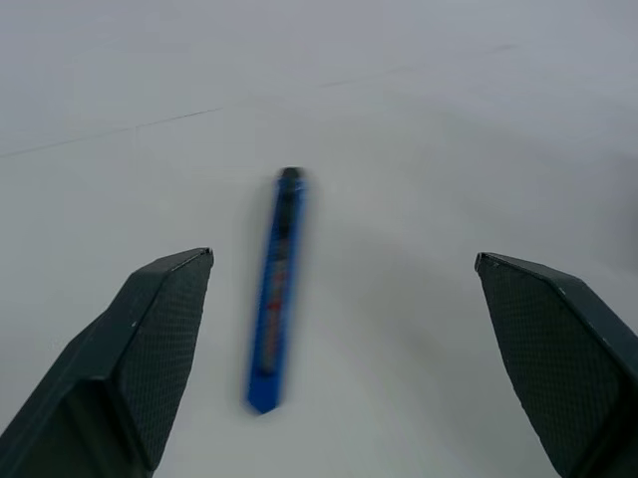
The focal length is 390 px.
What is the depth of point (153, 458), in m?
0.07
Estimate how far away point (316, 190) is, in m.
0.23
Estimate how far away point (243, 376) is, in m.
0.17
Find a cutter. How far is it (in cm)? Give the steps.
Pixel: (274, 289)
Edge pixels: (261, 288), (293, 292)
Span in pixels = √((293 − 261)² + (292 − 288)²) = 32 px
True span ≈ 1.6 cm
Distance from the camera = focal length × true span / span in pixels = 390 × 1.6 / 32 = 19.5 cm
